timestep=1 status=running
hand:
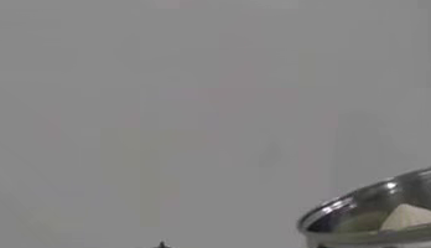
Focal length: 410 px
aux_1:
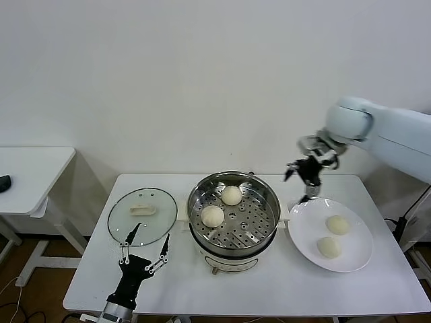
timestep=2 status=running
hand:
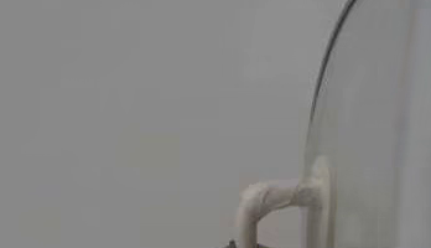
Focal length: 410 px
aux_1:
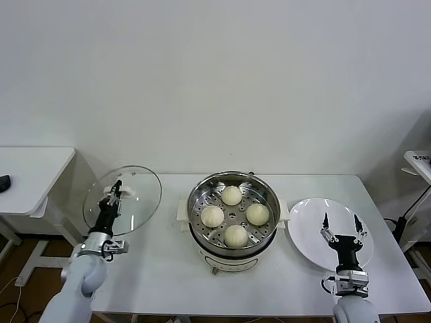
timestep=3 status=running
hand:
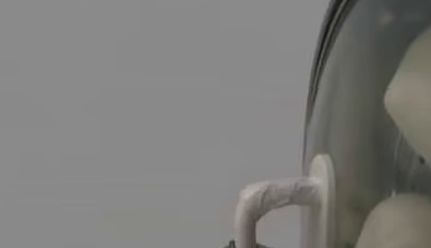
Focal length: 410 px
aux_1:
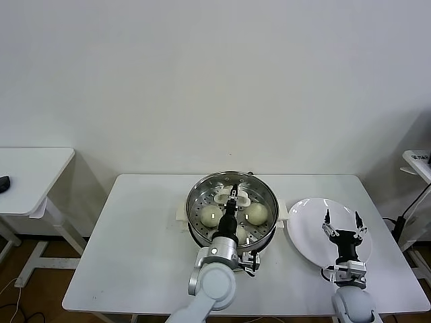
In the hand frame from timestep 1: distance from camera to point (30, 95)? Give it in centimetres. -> 60.0
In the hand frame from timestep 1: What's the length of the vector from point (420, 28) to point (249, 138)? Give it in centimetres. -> 40.7
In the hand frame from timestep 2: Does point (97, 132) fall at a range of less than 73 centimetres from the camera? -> Yep.
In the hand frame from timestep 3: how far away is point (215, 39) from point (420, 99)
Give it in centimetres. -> 40.3
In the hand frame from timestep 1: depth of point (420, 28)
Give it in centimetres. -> 78.7
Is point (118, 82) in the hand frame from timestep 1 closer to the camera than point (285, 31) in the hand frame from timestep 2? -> Nope.
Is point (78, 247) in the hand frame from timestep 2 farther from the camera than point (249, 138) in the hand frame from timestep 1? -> Nope.
